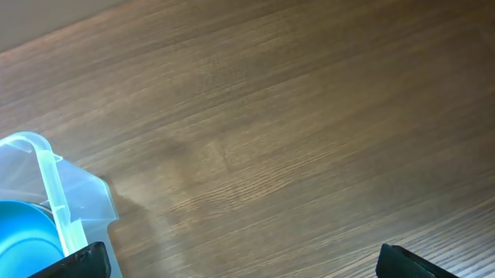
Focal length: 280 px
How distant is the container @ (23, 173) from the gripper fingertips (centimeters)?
33.2 centimeters
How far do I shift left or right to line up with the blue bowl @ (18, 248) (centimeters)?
left 29.5 centimeters
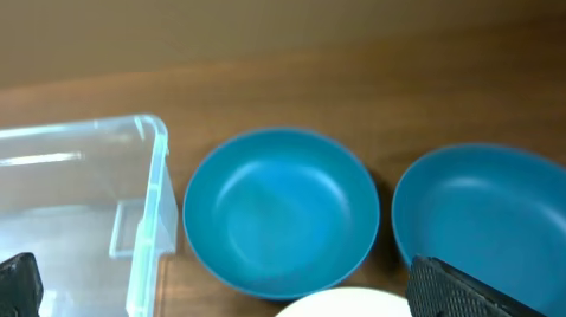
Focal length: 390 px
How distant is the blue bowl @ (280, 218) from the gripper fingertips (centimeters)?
35.3 centimeters
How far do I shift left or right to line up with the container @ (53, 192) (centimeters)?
left 21.5 centimeters
